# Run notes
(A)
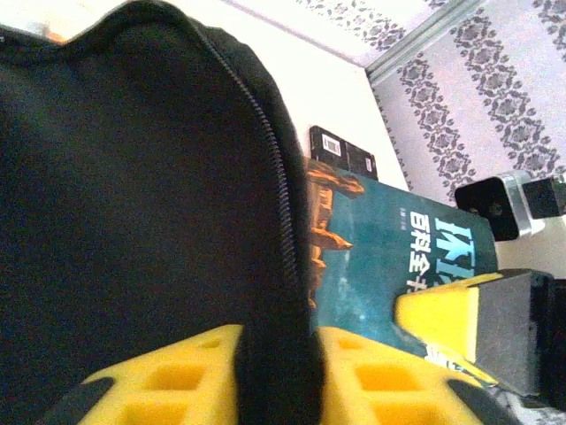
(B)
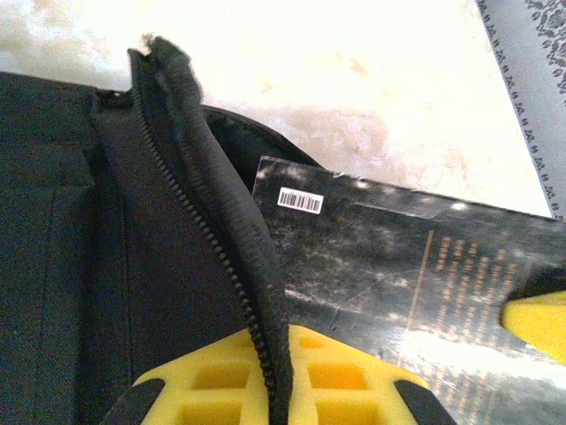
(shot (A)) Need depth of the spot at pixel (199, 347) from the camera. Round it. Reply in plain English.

About 0.08 metres from the camera.

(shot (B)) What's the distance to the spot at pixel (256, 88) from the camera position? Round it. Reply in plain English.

The camera is 0.42 metres from the spot at pixel (256, 88).

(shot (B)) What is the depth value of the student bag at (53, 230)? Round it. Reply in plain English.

Estimated at 0.26 metres.

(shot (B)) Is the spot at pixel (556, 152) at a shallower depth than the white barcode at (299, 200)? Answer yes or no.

No.

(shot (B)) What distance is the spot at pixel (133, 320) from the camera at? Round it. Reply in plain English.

Somewhere near 0.27 metres.

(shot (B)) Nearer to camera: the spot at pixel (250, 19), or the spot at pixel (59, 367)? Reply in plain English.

The spot at pixel (59, 367) is nearer.

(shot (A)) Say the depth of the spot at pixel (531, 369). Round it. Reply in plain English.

About 0.17 metres from the camera.

